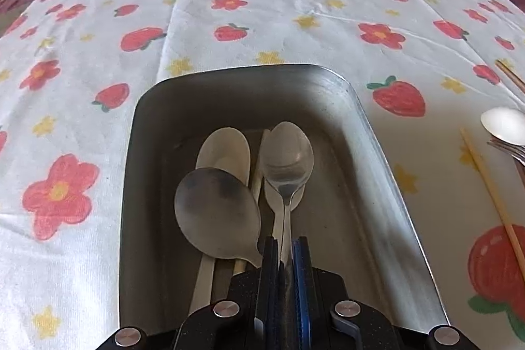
**Question:** How wide is the metal spoon at column 216, row 211, for grasping purposes? (Unit: centimetres)
**Answer:** 4.2cm

**Question:** From the camera's point of view, is the metal spoon at column 216, row 211 or the white spoon at column 507, row 125 farther away?
**Answer:** the white spoon

**Question:** As seen in the photo, which lies farther from the camera: the pale chopstick at column 472, row 150 or the metal tray?
**Answer:** the pale chopstick

